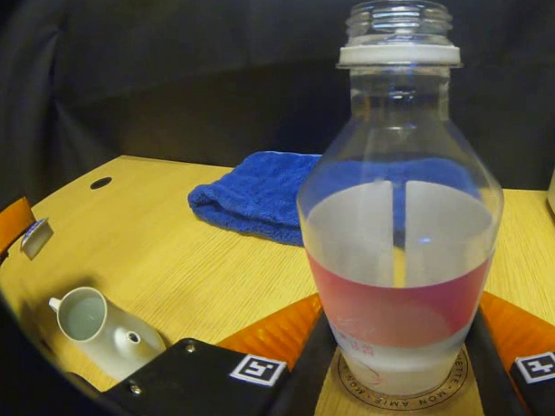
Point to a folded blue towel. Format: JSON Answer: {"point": [251, 193]}
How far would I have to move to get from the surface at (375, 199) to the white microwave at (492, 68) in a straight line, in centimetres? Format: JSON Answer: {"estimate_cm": null}
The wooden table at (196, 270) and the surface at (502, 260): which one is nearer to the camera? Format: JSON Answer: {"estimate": "surface at (502, 260)"}
